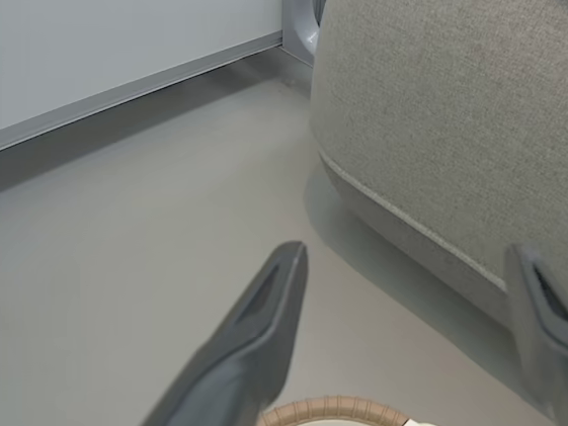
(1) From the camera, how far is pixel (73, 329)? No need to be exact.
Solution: Depth: 44 cm.
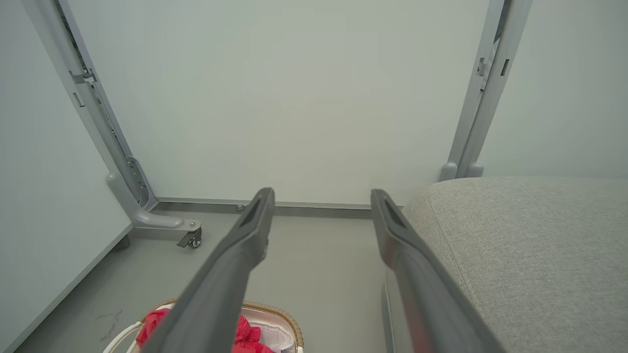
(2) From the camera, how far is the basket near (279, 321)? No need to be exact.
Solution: Depth: 41 cm.
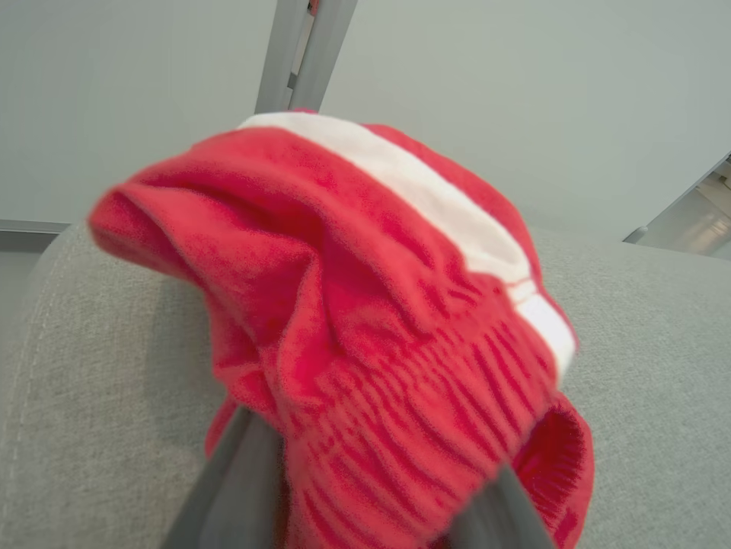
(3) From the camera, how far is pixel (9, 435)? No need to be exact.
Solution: Depth: 13 cm.
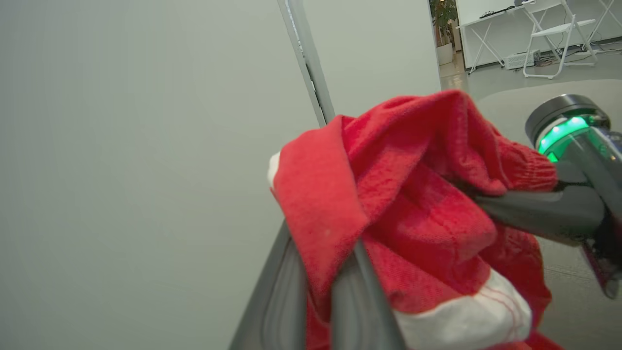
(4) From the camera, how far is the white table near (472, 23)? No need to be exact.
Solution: Depth: 313 cm.
